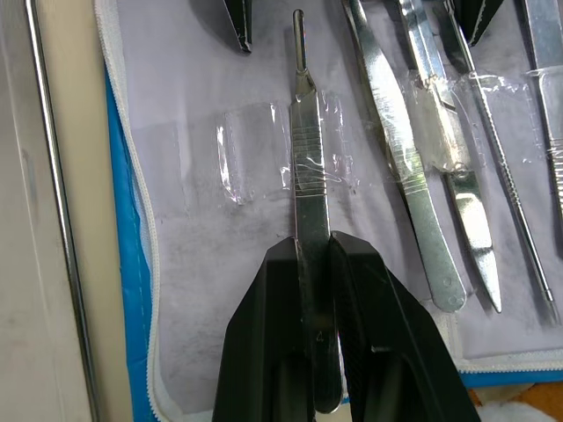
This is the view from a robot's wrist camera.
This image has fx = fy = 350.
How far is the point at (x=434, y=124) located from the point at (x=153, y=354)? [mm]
123
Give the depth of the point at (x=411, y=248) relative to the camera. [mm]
112
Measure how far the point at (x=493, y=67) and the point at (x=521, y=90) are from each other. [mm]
12
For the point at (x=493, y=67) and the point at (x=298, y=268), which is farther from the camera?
point at (x=493, y=67)
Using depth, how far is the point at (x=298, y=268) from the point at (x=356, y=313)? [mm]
17
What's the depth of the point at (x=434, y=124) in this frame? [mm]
112
